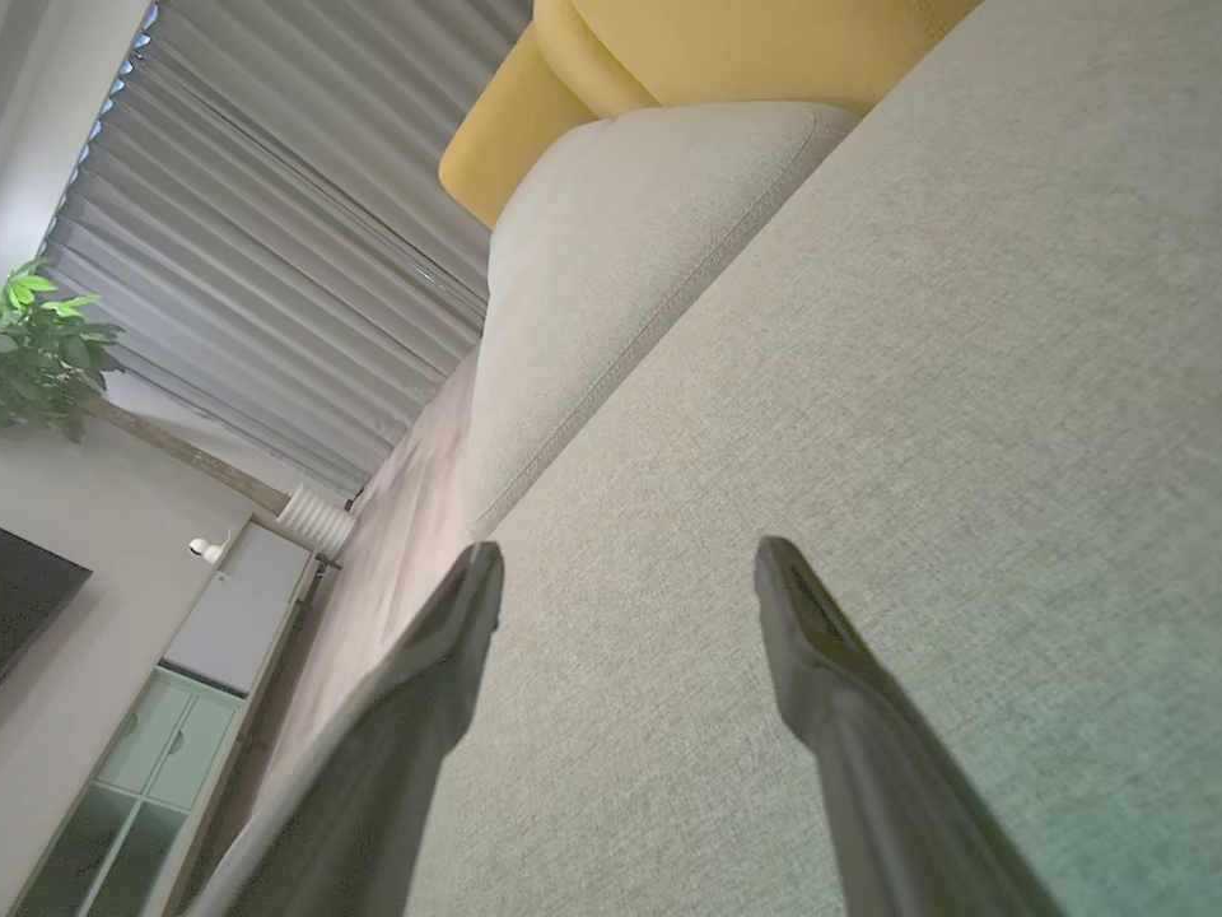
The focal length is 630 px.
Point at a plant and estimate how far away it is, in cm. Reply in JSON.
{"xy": [13, 352], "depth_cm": 261.4}
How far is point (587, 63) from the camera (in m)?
1.49
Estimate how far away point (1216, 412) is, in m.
0.13
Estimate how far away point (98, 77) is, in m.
2.81
